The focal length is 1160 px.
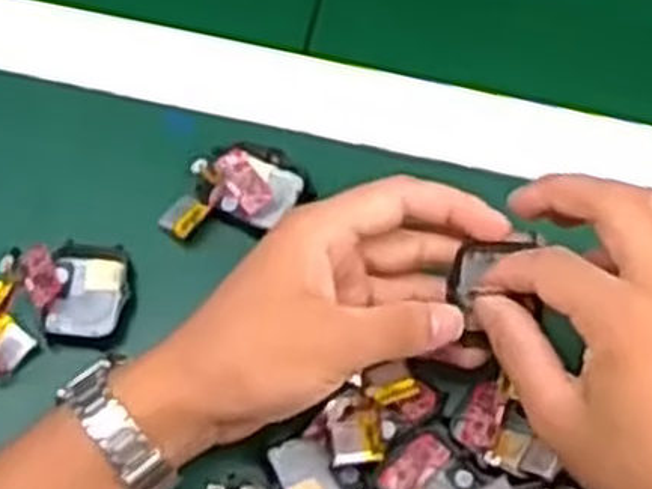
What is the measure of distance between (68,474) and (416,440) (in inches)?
5.63

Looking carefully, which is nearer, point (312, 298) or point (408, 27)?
point (312, 298)

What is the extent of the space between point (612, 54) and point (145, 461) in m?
0.328

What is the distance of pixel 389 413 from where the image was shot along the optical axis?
47.4 cm

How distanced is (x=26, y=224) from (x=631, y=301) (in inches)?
10.87

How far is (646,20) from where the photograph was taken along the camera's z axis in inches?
23.27

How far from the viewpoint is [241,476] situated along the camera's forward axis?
46.6 centimetres

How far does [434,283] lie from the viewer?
0.474 meters

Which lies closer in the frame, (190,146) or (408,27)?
(190,146)

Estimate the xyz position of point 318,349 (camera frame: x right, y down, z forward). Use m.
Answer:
(-0.003, 0.038, 0.418)

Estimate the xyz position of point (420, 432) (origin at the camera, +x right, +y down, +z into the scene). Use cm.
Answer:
(3.9, 7.8, 47.6)

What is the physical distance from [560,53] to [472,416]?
218mm

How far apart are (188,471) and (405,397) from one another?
93 mm

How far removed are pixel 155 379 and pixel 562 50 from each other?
0.967ft

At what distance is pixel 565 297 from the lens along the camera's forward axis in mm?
409

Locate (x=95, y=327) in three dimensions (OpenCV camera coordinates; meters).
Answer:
(-0.100, 0.036, 0.502)

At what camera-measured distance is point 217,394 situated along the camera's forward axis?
1.378 feet

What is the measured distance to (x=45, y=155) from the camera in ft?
1.755

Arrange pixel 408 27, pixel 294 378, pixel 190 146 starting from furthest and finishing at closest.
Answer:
pixel 408 27
pixel 190 146
pixel 294 378

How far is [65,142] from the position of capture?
53.7 cm

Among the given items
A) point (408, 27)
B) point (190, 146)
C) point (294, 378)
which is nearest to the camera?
point (294, 378)

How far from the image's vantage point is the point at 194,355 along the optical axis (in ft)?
1.380
